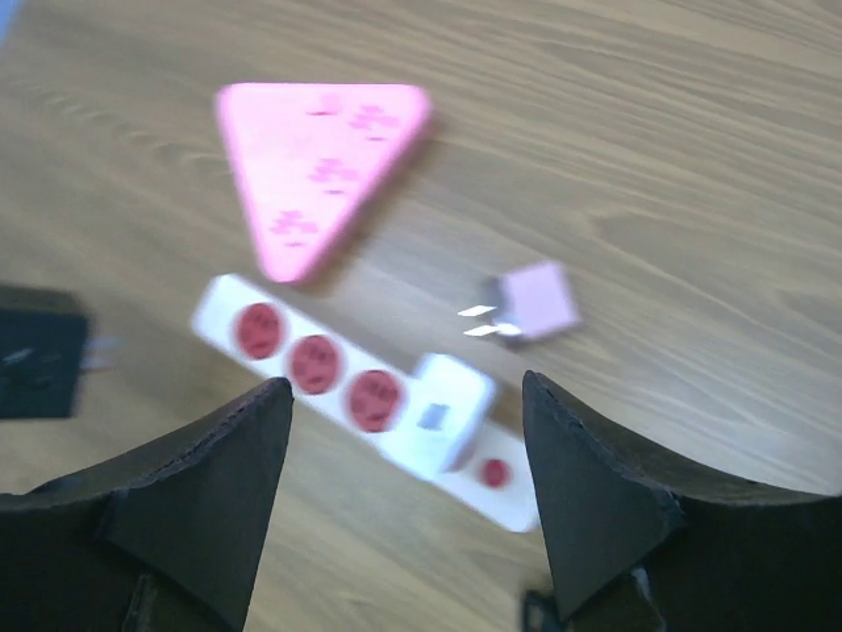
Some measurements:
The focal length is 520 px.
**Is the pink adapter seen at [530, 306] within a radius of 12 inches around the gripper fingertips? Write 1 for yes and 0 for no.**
1

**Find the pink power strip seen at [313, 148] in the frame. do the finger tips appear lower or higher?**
In the frame, the finger tips appear lower than the pink power strip seen at [313, 148].

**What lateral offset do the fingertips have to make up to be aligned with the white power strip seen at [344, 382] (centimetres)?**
4.3 centimetres left or so.

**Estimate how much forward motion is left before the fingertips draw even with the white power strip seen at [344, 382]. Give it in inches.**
Close to 3.7 inches.

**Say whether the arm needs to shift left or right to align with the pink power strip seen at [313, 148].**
Left, no doubt.

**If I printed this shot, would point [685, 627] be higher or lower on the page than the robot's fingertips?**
In the shot, point [685, 627] appears lower than the robot's fingertips.

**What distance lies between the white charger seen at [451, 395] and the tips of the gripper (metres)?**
roughly 0.153 metres

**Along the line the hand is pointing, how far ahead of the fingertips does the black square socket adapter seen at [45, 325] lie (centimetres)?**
Approximately 7.9 centimetres.

